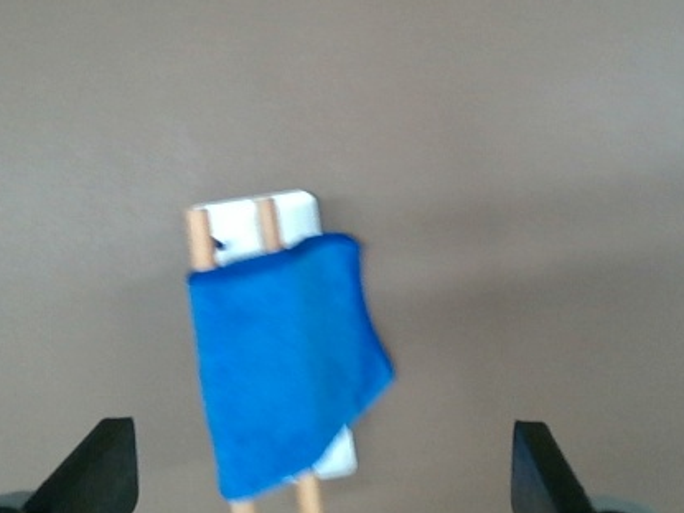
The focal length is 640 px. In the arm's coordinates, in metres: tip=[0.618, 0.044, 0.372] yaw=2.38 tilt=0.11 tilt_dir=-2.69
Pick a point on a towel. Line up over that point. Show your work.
Towel: at (295, 363)
Going straight down, the gripper lands at: (336, 302)
Offset right in the picture ≈ -0.028 m
Offset up in the picture ≈ -0.033 m
Picture right, in the arm's axes = (cos(yaw), sin(yaw)) = (cos(2.38), sin(2.38)) = (-0.724, 0.690)
Picture up, in the arm's axes = (-sin(yaw), cos(yaw)) = (-0.690, -0.724)
Move = offset right × picture right + offset up × picture up = -0.028 × (-0.724, 0.690) + (-0.033) × (-0.690, -0.724) = (0.043, 0.005) m
New position = tip + move = (0.618, 0.044) + (0.043, 0.005) = (0.661, 0.049) m
Length of the move = √(0.043² + 0.005²) = 0.043 m
Lined up before moving (within 0.02 m)? 0.043 ≥ 0.02, so no
